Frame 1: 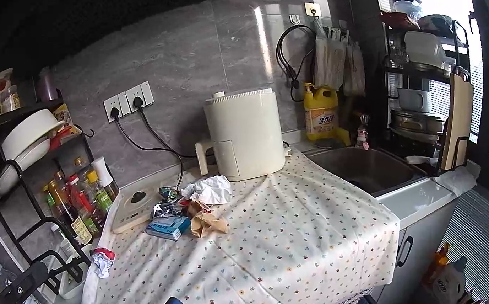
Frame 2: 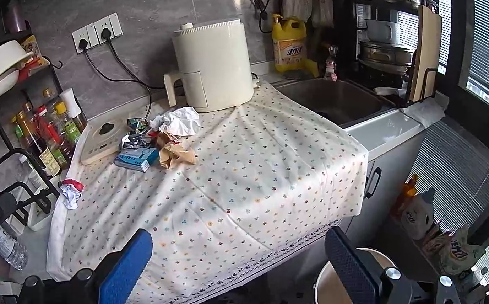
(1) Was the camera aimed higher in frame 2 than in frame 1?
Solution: No
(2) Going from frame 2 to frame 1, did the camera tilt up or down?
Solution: Up
